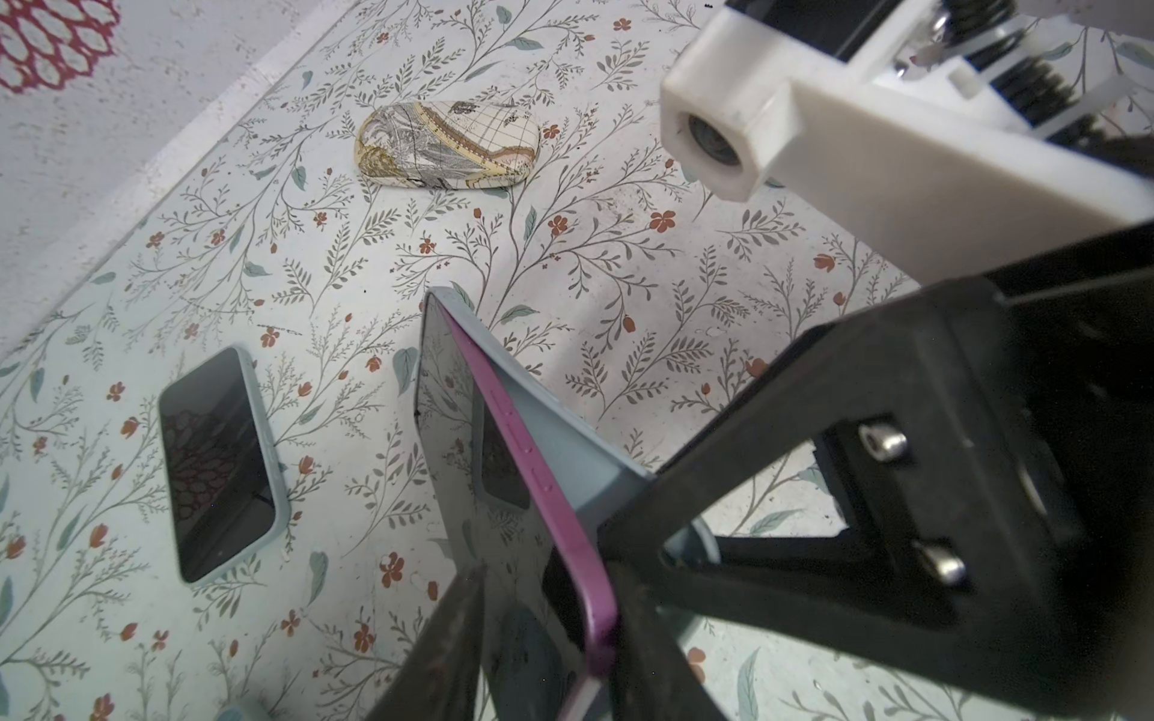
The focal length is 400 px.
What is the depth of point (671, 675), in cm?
6.1
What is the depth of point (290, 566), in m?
0.25
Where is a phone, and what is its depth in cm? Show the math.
Position in the image: (226, 484)
Endpoints: (204, 362), (237, 560)
Apparent size = √((237 - 204)² + (560 - 362)²) = 201 px
Physical size ≈ 14.7 cm
Distance = focal length · physical size / apparent size = 400 · 14.7 / 201 = 29.3 cm
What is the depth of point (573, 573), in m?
0.08
